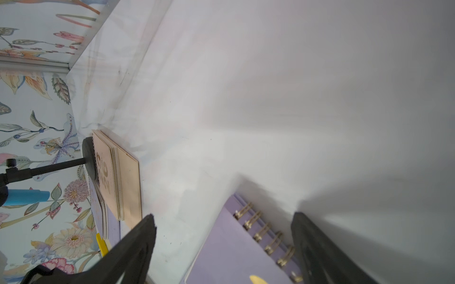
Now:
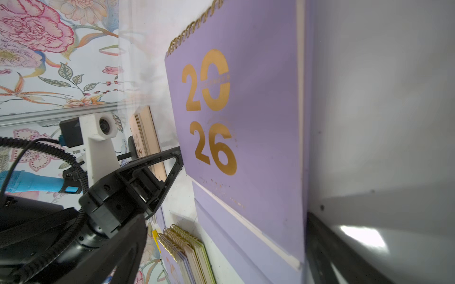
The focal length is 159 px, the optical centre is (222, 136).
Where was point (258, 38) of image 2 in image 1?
out of view
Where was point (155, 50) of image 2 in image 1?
[181, 152]
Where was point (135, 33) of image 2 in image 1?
[144, 79]
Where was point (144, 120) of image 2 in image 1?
[124, 163]
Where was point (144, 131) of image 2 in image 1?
[119, 171]
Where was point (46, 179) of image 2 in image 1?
out of view
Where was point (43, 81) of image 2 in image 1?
out of view
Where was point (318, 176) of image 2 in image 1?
out of view
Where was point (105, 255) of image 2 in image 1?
on the gripper
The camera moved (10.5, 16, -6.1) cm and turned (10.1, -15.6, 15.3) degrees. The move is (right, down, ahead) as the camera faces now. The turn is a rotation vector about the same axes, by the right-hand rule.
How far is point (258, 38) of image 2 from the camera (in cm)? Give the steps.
Same point in image 1: out of view, so can't triangulate
Estimated depth ≈ 7.8 cm
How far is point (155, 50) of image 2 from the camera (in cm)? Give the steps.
Same point in image 1: (181, 152)
Lens distortion: small, but non-square pixels can throw off triangulation
Estimated depth ≈ 22.3 cm
